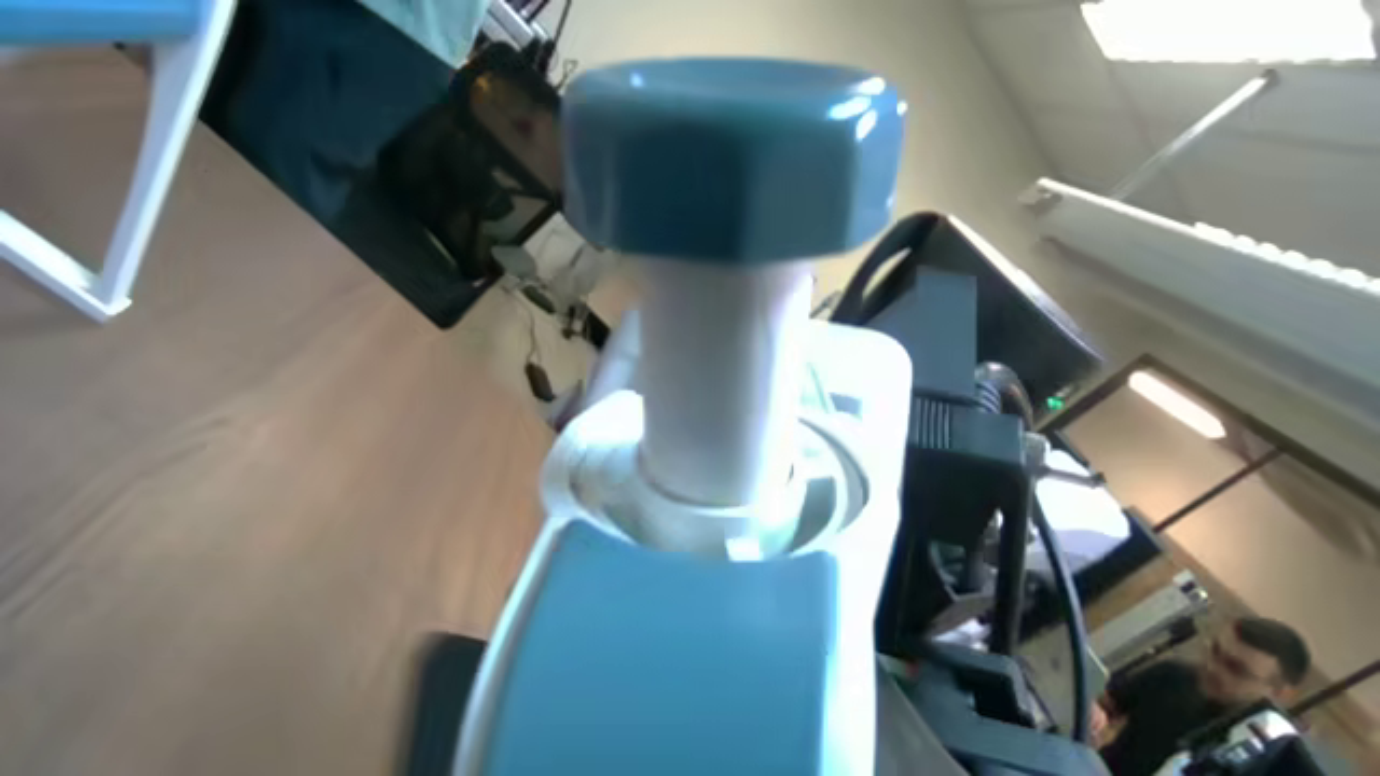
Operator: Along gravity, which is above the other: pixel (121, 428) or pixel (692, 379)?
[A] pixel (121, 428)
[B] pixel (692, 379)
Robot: [B]
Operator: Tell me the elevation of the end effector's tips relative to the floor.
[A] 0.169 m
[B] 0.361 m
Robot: [B]
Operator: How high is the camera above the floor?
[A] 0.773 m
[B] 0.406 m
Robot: [B]
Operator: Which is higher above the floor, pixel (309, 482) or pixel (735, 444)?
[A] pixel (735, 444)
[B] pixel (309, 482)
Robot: [A]
